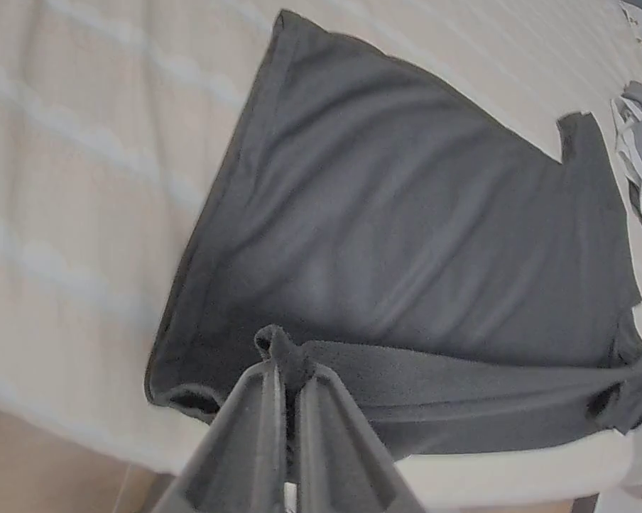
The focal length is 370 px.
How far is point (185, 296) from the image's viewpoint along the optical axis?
200 millimetres

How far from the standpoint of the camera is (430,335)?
0.904ft

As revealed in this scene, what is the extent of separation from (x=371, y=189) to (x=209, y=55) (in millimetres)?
152

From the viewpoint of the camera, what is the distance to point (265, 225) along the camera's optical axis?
22.6cm

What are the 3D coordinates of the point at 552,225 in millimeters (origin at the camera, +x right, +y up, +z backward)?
(261, 26, -381)

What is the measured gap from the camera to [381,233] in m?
0.267

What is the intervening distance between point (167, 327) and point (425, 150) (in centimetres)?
24.1

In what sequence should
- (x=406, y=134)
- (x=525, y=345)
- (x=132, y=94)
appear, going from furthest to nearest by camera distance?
(x=525, y=345) > (x=406, y=134) > (x=132, y=94)

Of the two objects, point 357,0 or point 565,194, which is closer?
point 357,0

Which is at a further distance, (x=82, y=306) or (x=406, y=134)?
(x=406, y=134)

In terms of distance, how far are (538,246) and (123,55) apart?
0.410 m

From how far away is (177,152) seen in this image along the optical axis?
210 millimetres

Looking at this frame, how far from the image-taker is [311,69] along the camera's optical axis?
0.841 feet

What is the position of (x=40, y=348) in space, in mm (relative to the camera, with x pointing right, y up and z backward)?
(-146, -55, -165)

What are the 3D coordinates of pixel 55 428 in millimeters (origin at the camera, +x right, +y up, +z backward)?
(-142, -102, -170)

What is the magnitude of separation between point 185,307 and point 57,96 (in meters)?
0.150

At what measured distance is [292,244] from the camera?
0.233 m

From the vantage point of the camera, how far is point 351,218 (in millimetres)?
256

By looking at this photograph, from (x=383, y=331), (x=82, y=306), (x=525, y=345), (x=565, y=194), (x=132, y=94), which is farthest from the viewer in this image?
(x=565, y=194)

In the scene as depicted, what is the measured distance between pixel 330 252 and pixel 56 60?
0.219m

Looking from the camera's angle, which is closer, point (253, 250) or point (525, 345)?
point (253, 250)

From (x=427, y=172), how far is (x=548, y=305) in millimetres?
196

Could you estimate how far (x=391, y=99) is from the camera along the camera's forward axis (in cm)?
29.0
